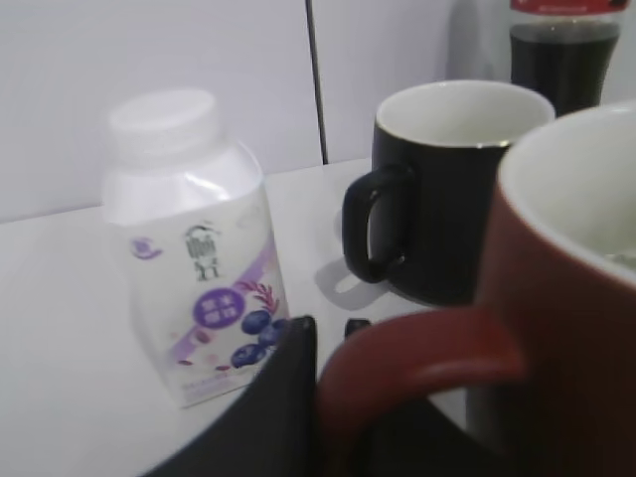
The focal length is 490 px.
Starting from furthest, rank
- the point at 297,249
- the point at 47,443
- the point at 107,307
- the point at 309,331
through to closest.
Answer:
1. the point at 297,249
2. the point at 107,307
3. the point at 47,443
4. the point at 309,331

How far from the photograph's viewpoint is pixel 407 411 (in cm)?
7.6

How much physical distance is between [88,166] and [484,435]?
328 mm

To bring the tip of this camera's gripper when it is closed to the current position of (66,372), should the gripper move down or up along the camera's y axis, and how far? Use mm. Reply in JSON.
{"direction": "down", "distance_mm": 34}

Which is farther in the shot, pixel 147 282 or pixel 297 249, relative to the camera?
pixel 297 249

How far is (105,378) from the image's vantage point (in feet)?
0.73

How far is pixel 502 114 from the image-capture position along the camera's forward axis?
247 mm

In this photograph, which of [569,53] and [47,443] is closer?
[47,443]

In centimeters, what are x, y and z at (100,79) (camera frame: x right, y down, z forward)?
(-14.1, -9.3, 32.0)

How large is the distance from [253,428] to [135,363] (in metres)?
0.18

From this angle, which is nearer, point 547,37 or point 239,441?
point 239,441

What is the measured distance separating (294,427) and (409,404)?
0.060ft

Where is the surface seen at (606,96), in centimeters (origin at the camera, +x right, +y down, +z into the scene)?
(24.3, -10.5, 41.5)

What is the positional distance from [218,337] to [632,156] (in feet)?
0.48

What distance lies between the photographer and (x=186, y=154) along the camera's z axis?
162 millimetres

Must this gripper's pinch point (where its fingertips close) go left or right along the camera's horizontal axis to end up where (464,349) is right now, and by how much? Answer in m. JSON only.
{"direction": "right", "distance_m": 0.020}

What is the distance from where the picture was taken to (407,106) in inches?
10.03

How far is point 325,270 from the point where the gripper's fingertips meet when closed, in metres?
0.15

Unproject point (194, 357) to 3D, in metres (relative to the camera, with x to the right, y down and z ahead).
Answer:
(-0.048, 0.053, 0.192)

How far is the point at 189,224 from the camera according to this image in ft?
0.54

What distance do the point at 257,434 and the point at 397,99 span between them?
0.685 ft

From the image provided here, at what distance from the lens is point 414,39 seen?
1.167 feet

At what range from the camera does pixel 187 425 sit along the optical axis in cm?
19.8

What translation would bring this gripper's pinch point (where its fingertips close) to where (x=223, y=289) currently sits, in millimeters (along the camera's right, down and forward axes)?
(-38, -10, 61)

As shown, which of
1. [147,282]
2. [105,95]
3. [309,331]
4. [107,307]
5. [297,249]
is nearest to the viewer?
[309,331]

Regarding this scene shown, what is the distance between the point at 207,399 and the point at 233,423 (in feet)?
0.47

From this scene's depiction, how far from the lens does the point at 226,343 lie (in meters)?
0.19
